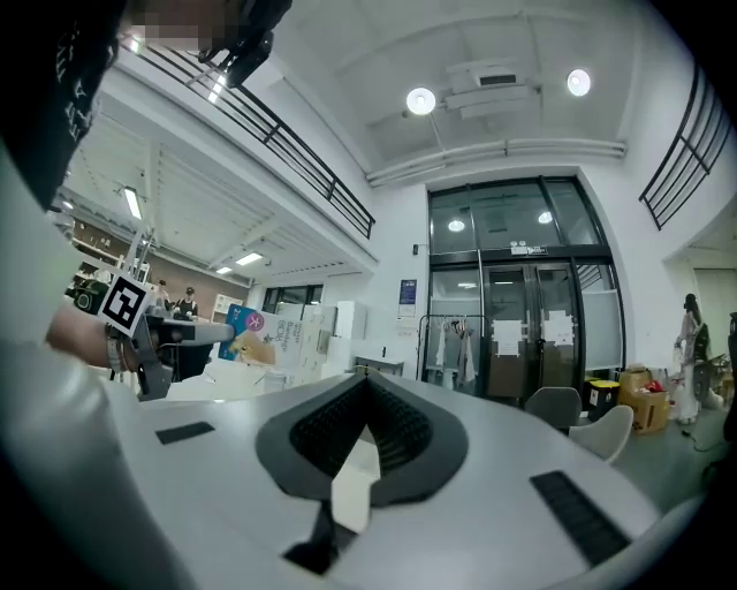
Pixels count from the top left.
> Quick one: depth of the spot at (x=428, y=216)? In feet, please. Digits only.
11.2
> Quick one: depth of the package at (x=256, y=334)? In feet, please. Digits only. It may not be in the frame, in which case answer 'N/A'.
0.7
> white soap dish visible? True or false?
False.
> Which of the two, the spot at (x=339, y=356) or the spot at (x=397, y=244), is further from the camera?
spot at (x=397, y=244)
